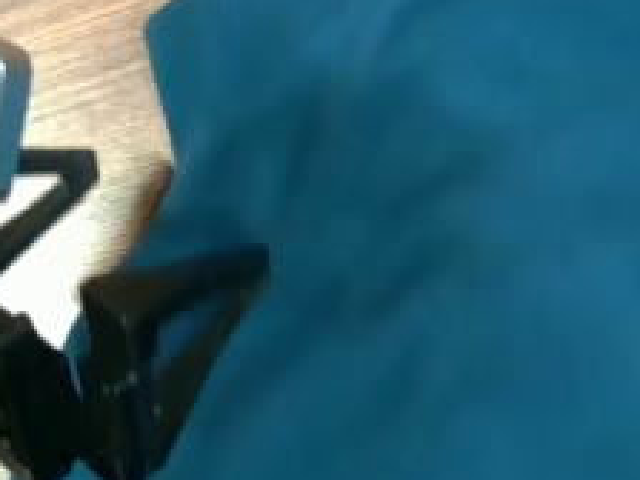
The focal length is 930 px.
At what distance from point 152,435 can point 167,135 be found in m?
0.150

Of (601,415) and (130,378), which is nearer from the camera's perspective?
(130,378)

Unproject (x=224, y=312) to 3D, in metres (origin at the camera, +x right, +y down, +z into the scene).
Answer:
(-0.031, 0.023, 0.293)

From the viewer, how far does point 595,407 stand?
0.305 meters

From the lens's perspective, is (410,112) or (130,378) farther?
(410,112)

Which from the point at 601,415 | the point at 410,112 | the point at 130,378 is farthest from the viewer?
the point at 410,112

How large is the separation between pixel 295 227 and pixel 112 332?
124 millimetres

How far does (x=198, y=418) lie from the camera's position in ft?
1.161

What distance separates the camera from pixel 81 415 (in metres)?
0.257

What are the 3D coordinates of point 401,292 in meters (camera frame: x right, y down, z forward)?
(0.029, 0.019, 0.333)

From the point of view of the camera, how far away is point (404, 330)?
13.01 inches

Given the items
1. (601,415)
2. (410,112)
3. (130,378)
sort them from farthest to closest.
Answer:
(410,112) > (601,415) > (130,378)

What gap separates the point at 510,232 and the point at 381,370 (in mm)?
66

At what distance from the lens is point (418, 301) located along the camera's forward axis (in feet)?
1.083

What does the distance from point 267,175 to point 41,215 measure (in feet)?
0.284

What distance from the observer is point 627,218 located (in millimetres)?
311

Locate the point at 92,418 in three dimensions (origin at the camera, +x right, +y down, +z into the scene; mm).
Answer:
(-64, 50, 255)

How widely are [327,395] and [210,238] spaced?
77 millimetres

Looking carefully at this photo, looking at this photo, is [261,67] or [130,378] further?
[261,67]

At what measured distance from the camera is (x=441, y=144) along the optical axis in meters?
0.335

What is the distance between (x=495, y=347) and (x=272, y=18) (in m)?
0.151

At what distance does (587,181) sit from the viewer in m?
0.317

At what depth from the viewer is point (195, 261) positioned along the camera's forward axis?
27.2 cm
